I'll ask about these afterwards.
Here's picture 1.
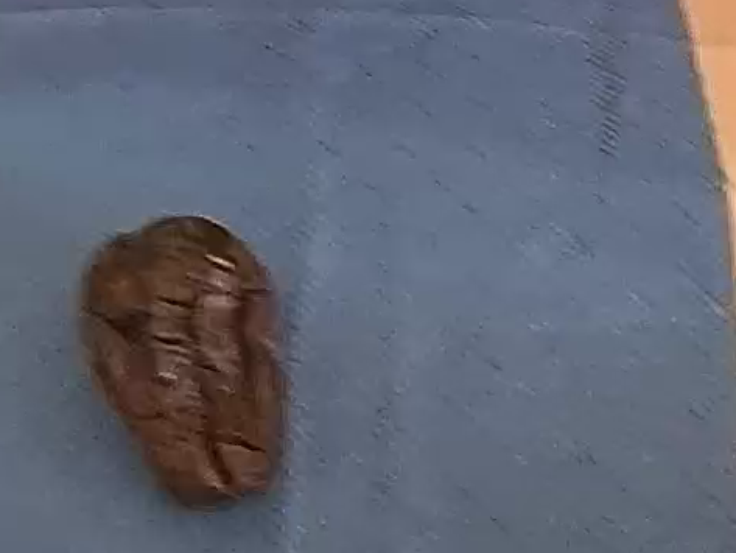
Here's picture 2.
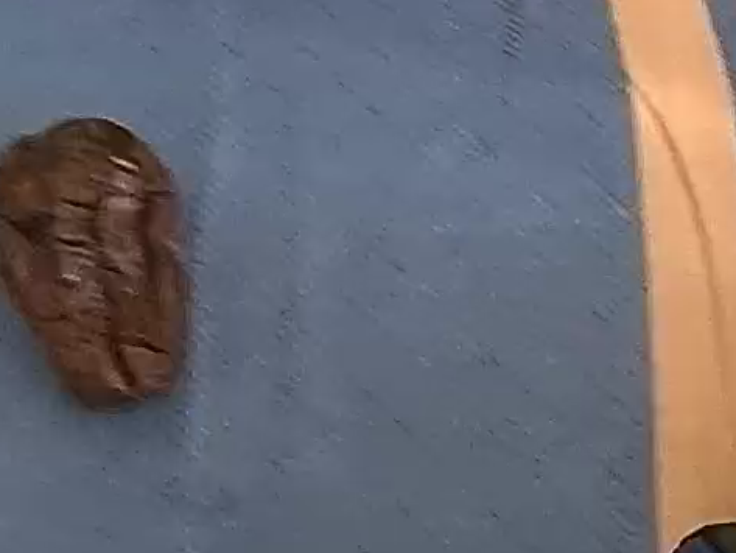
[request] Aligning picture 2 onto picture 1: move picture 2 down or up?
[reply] down
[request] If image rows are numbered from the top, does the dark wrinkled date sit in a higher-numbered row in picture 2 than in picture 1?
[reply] no
